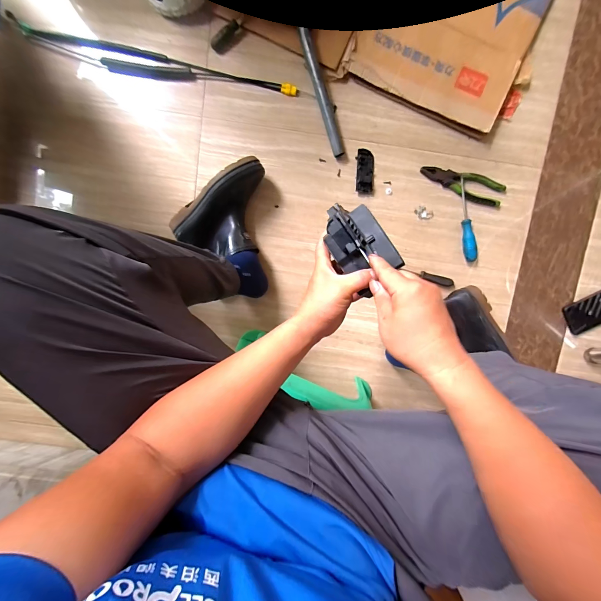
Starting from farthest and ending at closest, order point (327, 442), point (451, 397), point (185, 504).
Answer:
point (327, 442) → point (185, 504) → point (451, 397)

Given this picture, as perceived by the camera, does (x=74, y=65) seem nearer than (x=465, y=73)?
No

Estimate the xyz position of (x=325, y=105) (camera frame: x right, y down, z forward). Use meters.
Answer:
(0.055, -0.429, 0.613)

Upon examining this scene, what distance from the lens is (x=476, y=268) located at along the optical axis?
0.679 m

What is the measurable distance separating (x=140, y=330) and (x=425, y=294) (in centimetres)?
29.8

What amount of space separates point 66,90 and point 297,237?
670mm

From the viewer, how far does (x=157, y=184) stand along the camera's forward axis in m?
0.674

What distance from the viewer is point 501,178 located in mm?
653

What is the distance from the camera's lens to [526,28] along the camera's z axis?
1.966 ft

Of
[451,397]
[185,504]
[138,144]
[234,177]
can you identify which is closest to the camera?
[451,397]

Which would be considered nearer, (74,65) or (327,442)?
(327,442)

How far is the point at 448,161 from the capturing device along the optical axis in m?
0.647

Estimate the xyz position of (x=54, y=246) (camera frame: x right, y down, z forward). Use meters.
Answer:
(-0.235, -0.051, 0.265)

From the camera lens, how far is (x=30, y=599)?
142 mm

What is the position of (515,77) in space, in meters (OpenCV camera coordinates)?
(0.475, -0.491, 0.613)

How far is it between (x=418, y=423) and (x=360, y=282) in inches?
8.02

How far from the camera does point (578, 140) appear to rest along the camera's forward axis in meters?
0.645

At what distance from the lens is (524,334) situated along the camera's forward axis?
70.5cm

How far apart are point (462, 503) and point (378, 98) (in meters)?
0.761

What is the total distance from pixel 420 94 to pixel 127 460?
821 millimetres

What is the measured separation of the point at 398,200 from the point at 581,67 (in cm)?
49.2

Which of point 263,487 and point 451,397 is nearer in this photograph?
point 451,397

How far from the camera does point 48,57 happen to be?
2.175 ft
